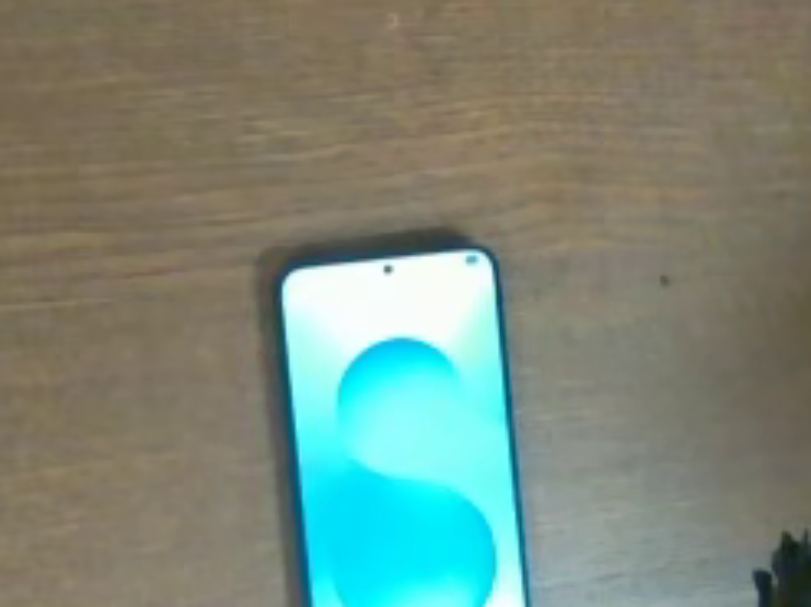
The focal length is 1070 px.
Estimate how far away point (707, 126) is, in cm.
38.5
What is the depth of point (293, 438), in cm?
34.9
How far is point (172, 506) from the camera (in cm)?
34.8
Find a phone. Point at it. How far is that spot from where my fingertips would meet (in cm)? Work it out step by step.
Where the fingertips would meet: at (280, 589), depth ≈ 9.5 cm
Phone: at (395, 339), depth ≈ 35.3 cm
Forward = object depth − fingertip depth = 35.3 − 9.5 = 25.8 cm
Right of the fingertips ≈ 3.5 cm
Down from the fingertips ≈ 0.8 cm
Straight-line distance = √(forward² + right² + down²) = √(25.8² + 3.5² + 0.8²) = 26.0 cm
